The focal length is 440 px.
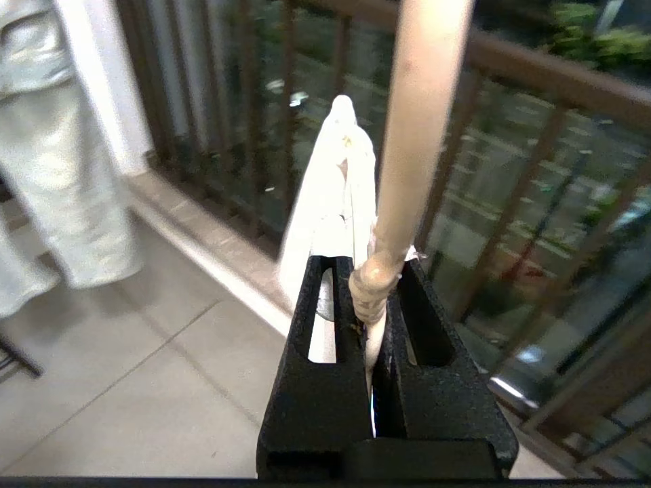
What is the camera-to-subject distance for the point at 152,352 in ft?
4.517

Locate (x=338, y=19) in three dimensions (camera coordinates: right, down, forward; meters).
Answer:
(0.020, -0.364, 0.713)

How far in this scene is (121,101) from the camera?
1.392 m

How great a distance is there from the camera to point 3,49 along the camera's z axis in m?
0.663

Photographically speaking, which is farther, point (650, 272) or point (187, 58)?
point (187, 58)

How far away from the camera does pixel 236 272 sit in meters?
1.314

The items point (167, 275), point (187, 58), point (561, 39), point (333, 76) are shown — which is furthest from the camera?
point (167, 275)

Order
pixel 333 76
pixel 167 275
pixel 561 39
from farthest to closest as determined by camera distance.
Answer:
pixel 167 275 → pixel 333 76 → pixel 561 39

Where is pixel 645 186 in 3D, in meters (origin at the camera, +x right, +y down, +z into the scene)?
(0.402, -0.073, 0.553)

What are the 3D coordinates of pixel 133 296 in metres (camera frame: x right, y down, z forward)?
(-0.663, 0.182, 1.508)

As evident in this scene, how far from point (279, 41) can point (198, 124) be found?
1.588 ft

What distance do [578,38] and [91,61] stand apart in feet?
4.102

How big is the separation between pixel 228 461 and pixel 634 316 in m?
1.015

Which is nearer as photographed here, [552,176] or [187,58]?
[552,176]

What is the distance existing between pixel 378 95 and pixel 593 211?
0.386 meters

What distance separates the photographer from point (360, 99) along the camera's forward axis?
804mm

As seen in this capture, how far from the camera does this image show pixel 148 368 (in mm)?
1345

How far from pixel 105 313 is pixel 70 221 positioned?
2.154 ft

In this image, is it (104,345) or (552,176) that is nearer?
(552,176)

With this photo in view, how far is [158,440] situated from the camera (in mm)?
1215

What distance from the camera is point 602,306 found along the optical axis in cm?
69.5

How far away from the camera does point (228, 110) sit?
3.623ft

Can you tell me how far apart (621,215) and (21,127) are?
962 mm
